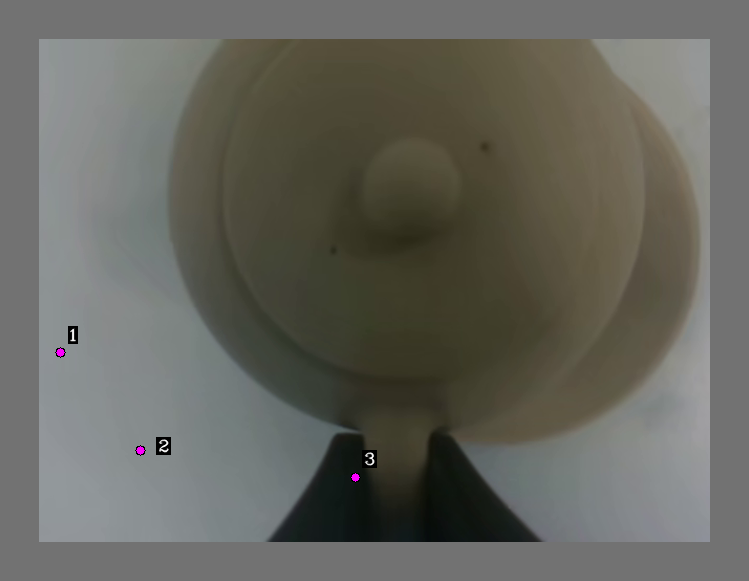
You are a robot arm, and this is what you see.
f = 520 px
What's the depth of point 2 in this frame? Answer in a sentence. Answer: From the lens, point 2 is about 0.207m away.
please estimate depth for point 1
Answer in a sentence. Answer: Point 1 is at a depth of 0.206m.
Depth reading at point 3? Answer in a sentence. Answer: The z-distance from the camera to point 3 is 0.091m.
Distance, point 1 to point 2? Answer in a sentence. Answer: The Euclidean distance from point 1 to point 2 measures 0.050m.
